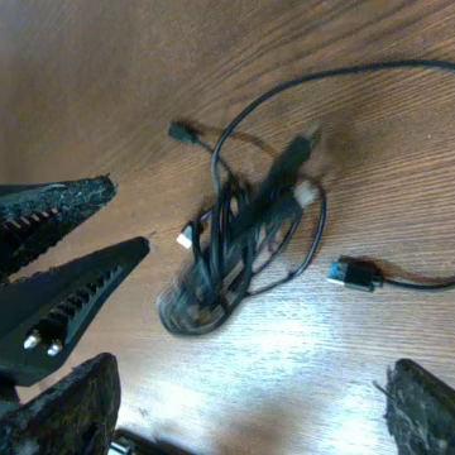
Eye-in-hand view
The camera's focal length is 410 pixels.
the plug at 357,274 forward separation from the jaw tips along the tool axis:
14 cm
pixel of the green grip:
can't see any green grip
